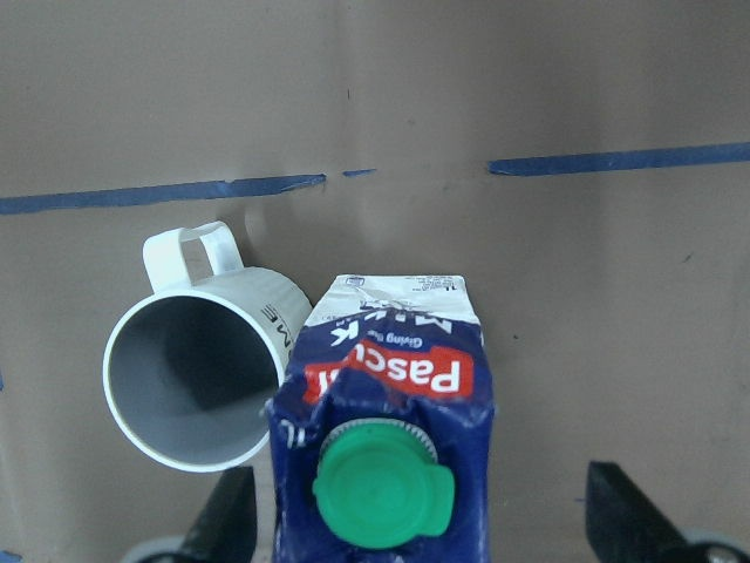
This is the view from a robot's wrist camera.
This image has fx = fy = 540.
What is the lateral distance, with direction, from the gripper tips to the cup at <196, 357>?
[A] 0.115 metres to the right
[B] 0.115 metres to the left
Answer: B
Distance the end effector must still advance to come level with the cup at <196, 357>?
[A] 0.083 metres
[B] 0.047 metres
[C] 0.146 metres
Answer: C
